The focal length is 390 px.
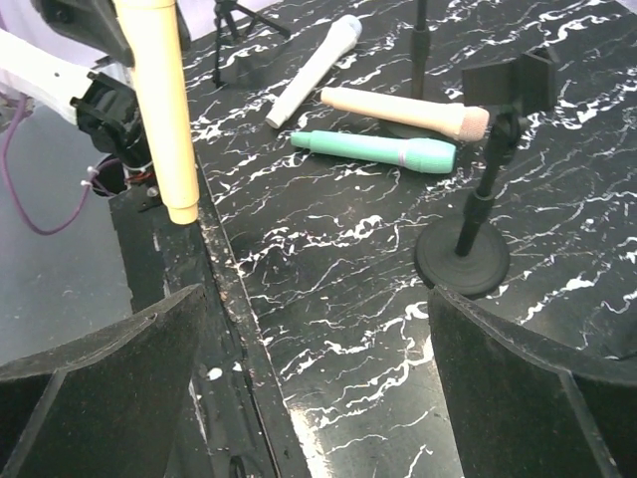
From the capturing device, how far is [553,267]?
0.450m

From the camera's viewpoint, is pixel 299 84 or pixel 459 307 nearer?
pixel 459 307

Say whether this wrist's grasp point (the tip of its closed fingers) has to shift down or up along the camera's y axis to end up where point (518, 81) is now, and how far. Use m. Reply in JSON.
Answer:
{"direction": "up", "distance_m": 0.115}

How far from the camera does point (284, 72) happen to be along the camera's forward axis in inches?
26.63

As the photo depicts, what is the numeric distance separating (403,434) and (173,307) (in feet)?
1.198

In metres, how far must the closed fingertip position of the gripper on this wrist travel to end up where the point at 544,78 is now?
0.173

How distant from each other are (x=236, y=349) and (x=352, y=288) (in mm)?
163

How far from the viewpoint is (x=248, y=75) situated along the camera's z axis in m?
0.691

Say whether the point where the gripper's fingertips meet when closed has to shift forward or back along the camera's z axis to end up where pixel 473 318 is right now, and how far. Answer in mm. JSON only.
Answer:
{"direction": "back", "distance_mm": 42}

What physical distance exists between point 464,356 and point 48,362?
101 millimetres

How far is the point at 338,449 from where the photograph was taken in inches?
16.15

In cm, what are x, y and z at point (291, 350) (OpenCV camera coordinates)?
(-3.3, 12.8, 46.6)

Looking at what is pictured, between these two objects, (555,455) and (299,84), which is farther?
(299,84)

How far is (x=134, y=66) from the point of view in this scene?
0.828 ft

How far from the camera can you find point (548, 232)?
0.469m

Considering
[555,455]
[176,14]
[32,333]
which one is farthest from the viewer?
[32,333]

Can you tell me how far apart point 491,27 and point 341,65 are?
9.87 inches

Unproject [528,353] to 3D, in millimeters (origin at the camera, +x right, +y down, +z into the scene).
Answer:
(44, 23, 82)

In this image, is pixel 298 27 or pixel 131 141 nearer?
pixel 131 141

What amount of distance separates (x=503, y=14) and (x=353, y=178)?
1.299 ft

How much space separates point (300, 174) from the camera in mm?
575

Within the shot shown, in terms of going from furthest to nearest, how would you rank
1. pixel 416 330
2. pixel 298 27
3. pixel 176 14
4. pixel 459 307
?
pixel 298 27, pixel 416 330, pixel 176 14, pixel 459 307

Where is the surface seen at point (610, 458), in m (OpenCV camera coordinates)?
(0.045, 0.033, 0.059)

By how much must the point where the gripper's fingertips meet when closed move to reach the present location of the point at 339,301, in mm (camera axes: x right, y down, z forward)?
(27, 52, 331)

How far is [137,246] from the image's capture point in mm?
573

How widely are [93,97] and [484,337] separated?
0.581 meters

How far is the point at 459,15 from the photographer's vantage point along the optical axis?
659 mm
